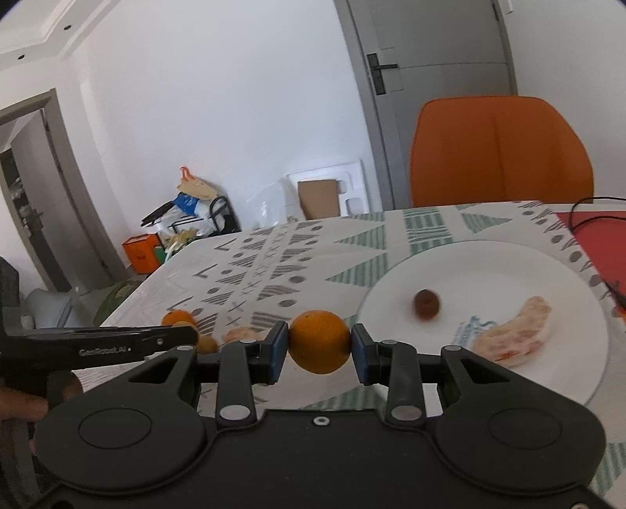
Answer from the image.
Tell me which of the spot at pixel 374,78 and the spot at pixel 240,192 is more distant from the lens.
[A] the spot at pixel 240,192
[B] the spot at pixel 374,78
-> A
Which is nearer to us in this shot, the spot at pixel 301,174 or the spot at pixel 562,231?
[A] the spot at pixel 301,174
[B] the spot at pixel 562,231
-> B
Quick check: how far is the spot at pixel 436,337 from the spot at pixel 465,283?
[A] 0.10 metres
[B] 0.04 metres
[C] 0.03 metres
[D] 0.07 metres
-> D
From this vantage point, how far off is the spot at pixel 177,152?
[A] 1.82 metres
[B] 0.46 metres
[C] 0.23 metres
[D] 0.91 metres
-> A
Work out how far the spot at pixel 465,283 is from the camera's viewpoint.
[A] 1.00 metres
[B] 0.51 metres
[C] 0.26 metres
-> C
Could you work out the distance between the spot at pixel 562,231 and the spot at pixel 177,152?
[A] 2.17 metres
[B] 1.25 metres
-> A
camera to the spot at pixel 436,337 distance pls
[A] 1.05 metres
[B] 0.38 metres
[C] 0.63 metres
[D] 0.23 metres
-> D
